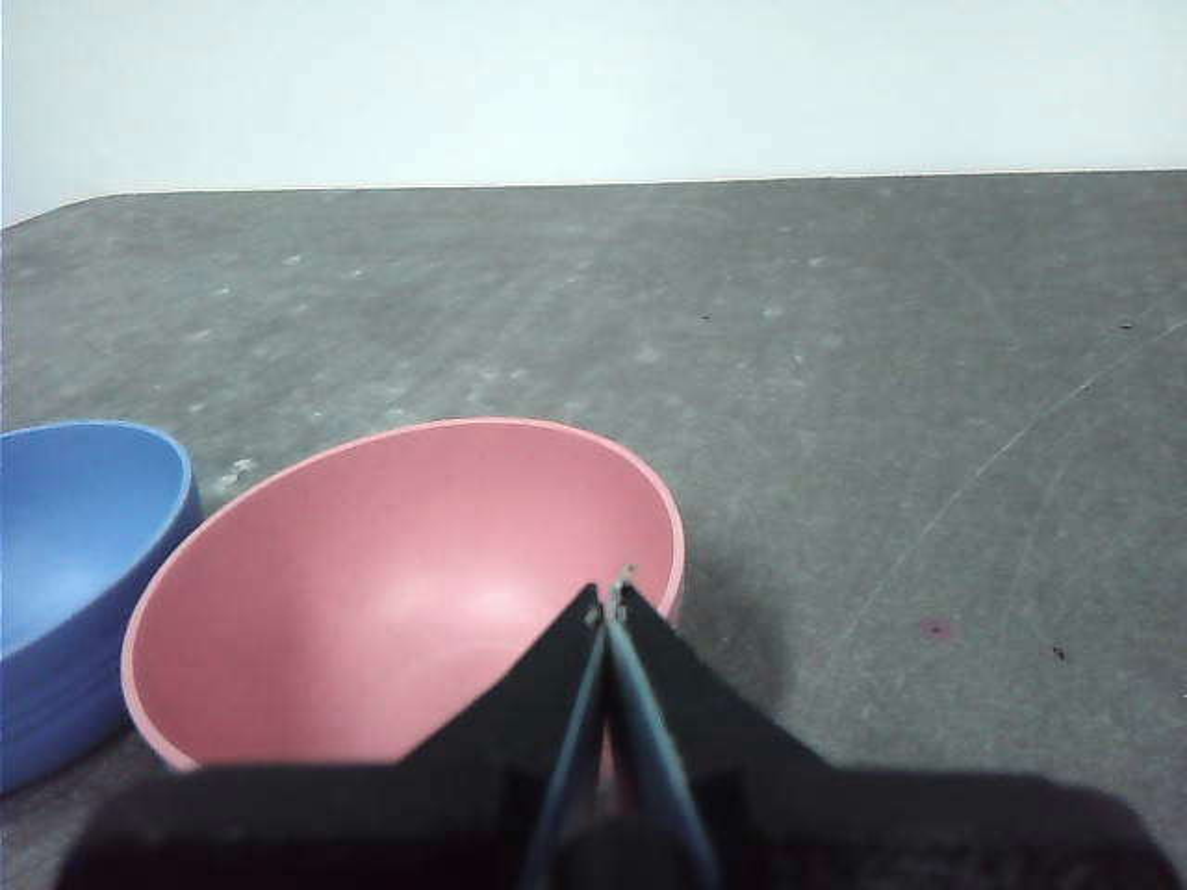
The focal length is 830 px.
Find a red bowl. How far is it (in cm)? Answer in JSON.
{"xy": [344, 607], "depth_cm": 29.1}
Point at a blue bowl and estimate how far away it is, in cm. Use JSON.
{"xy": [101, 492], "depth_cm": 33.4}
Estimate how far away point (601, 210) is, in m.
0.723
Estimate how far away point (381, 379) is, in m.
0.494
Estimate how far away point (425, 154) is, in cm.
83.5
